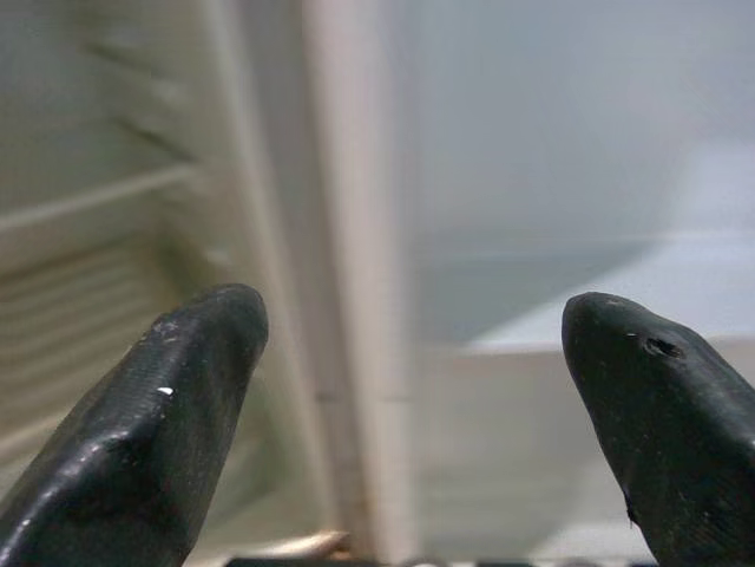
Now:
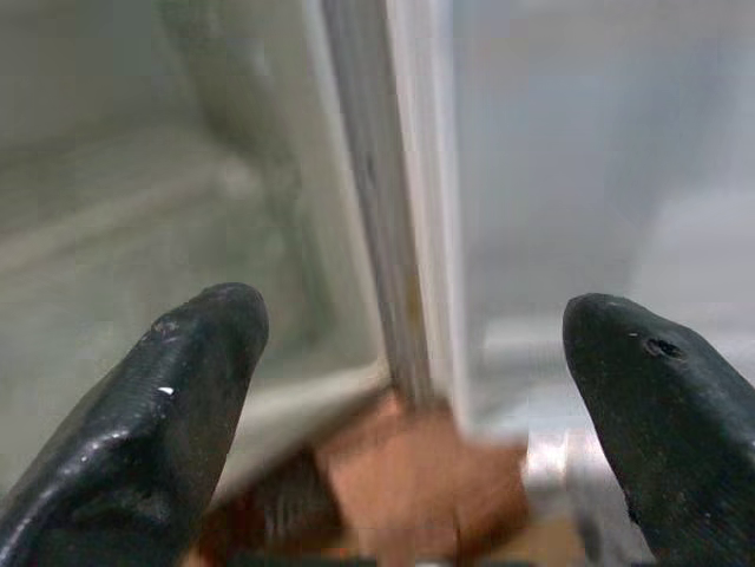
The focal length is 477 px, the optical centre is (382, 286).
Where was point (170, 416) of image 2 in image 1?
on the gripper
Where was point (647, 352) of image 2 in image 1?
on the gripper
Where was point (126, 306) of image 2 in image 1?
hidden
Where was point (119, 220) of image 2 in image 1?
hidden
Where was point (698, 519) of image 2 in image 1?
on the gripper
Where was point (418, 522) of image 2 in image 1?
out of view
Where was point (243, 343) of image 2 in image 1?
on the gripper
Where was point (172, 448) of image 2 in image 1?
on the gripper
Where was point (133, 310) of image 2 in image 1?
hidden
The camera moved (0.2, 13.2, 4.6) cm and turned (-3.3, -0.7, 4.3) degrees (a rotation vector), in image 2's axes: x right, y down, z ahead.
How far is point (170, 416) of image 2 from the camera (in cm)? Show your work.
Match in image 1: it moves with the camera, so can't triangulate
Estimated depth ≈ 6.1 cm
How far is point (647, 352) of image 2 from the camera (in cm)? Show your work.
Match in image 1: it moves with the camera, so can't triangulate
Estimated depth ≈ 7.3 cm
